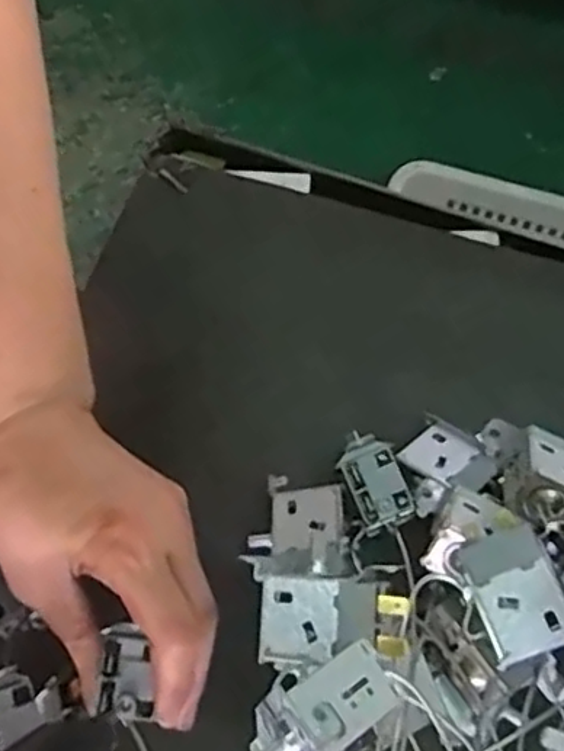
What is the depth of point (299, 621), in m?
0.30
